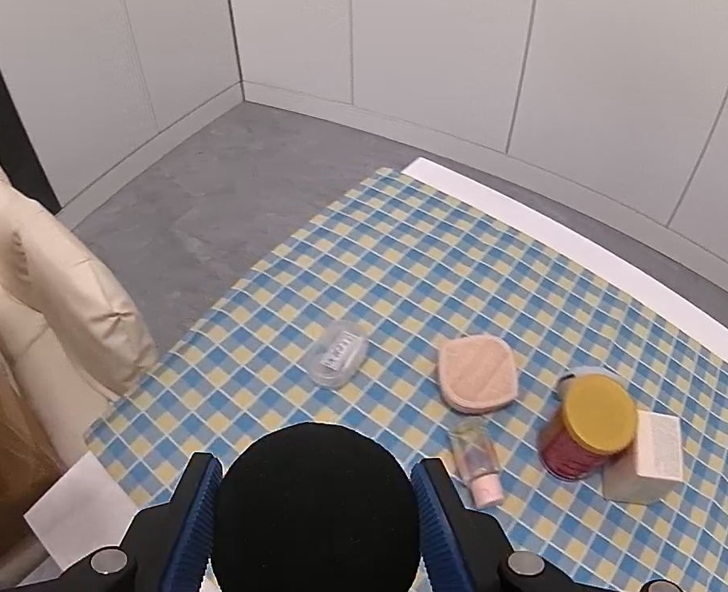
Q1. I'd like the distance from the camera to the spot at (411, 181).
A1. 20.9 inches

Q2. Quick one: depth of the black puff at (317, 533)?
A2. 4.1 inches

Q3. Straight-line distance, the black puff at (317, 533) to the spot at (293, 109)?
A3. 61.1 inches

Q4. I want to know how far the spot at (96, 68) is from the camera.
A4. 39.6 inches

Q5. If I'm looking through this camera, how far away is the spot at (293, 109)?
A5. 58.9 inches

Q6. Report the point-to-point distance between the spot at (411, 181) and the spot at (96, 68).
A6. 38.0 inches

Q7. Is the spot at (553, 114) out past 90 inches from the camera? Yes or no?
A7. No

